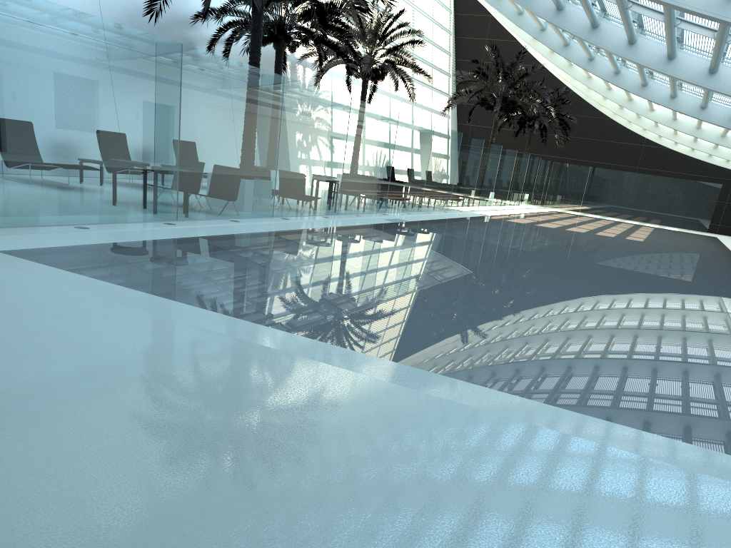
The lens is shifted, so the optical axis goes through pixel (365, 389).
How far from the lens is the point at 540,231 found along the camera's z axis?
19.9 metres

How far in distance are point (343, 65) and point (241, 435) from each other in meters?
27.5

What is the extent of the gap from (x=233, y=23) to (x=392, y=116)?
628cm

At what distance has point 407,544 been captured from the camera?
253 centimetres

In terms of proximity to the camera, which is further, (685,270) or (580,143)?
(580,143)

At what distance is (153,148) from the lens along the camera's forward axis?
951cm

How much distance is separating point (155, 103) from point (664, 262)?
41.7 ft

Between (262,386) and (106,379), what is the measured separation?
0.92m

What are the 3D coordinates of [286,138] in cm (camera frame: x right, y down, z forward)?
(-159, -505, 1253)

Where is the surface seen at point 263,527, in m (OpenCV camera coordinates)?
(-0.41, 0.55, 2.49)

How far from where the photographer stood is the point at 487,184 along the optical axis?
86.0ft

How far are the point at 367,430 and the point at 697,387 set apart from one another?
3.50 m

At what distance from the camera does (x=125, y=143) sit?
355 inches

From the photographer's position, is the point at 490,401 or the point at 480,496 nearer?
the point at 480,496

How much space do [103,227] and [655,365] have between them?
738 cm

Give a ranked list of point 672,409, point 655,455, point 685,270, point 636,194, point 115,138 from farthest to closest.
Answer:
point 636,194 > point 685,270 > point 115,138 > point 672,409 > point 655,455

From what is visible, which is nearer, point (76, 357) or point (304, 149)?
point (76, 357)

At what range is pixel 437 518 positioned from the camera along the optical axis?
108 inches

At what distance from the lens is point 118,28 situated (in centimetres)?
842

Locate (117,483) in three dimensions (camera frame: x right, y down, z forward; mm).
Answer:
(-1058, 400, 2654)

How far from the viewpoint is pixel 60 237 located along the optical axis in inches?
306

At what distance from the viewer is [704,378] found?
5.75 meters

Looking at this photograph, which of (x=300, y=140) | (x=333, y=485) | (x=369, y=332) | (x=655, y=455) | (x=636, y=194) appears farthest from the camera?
(x=636, y=194)
